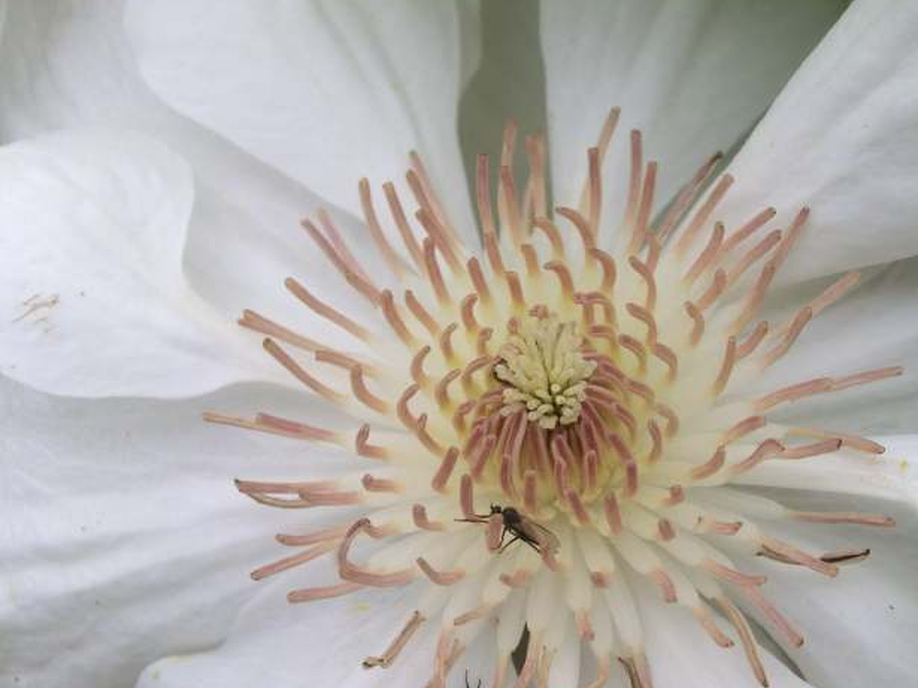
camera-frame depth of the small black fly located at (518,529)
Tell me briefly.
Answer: About 0.159 metres from the camera.
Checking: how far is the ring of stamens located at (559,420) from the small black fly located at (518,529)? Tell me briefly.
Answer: Best guess: 0.008 metres.
